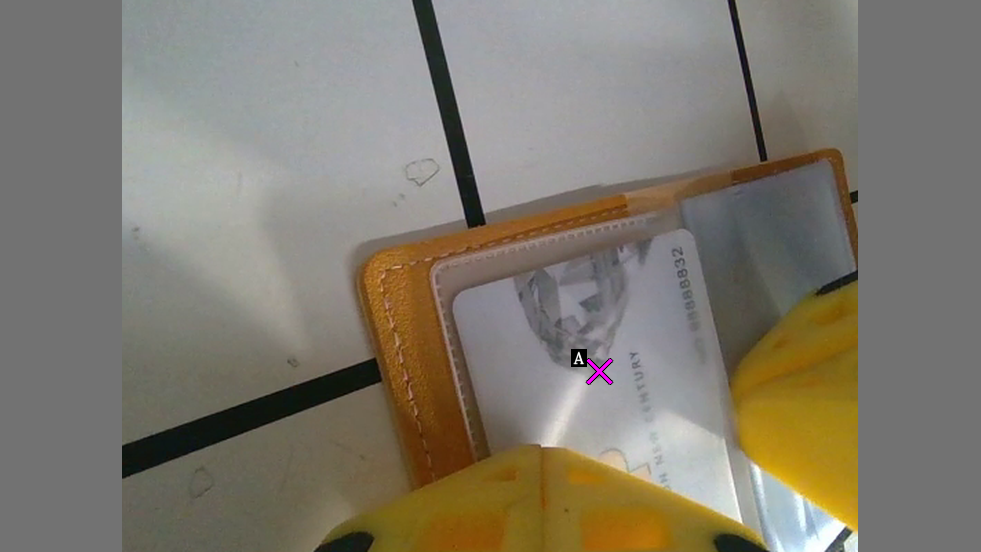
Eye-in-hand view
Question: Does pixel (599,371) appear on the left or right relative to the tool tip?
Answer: Right.

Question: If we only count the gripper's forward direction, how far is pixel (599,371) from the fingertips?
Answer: 0.6 in.

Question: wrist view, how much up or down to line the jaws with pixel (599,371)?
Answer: 0.4 in up.

